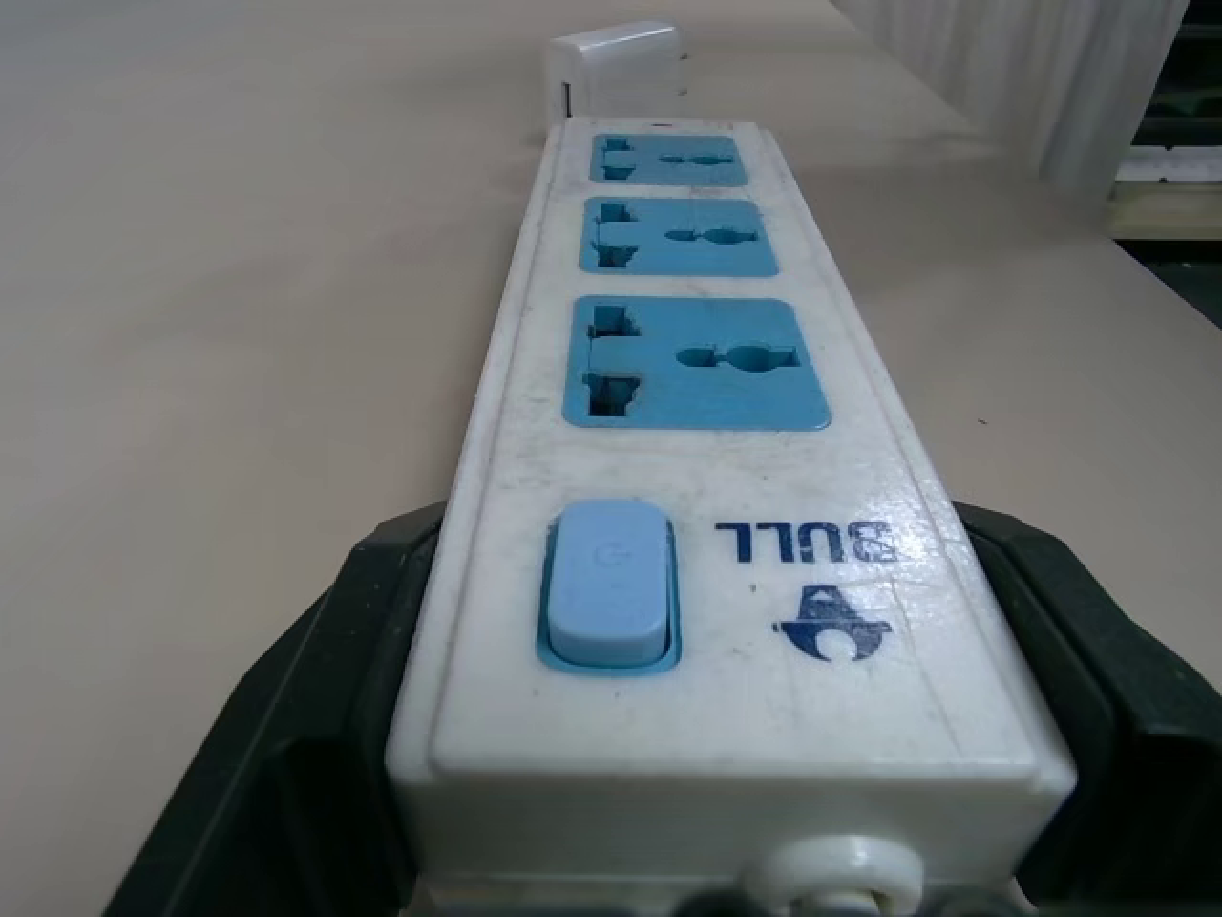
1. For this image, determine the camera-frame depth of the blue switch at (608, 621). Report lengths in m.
Relative to the camera, the blue switch at (608, 621) sits at a depth of 0.063 m.
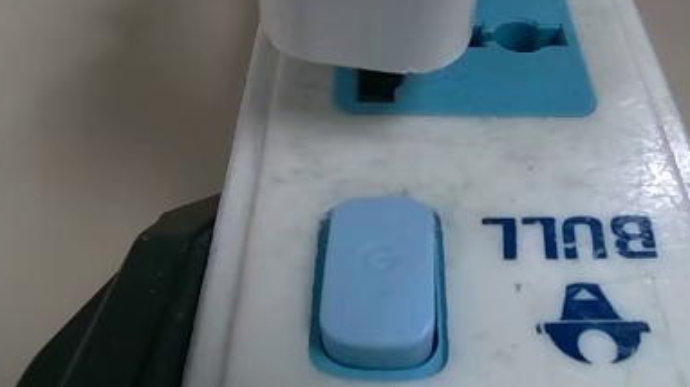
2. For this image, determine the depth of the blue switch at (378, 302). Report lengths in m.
Relative to the camera, the blue switch at (378, 302) sits at a depth of 0.067 m.
